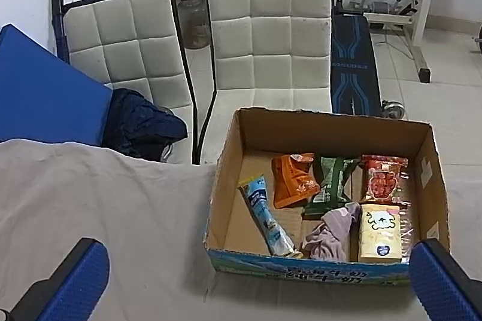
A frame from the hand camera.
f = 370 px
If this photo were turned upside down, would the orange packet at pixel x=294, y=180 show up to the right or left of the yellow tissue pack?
right
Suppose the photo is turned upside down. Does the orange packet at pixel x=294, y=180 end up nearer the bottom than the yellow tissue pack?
yes
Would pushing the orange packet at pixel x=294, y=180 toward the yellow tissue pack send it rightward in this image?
yes
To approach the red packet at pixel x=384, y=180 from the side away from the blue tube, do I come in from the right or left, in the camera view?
right
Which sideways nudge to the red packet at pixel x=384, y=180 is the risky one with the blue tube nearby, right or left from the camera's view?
left
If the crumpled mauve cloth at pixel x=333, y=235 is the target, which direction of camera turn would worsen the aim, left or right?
left
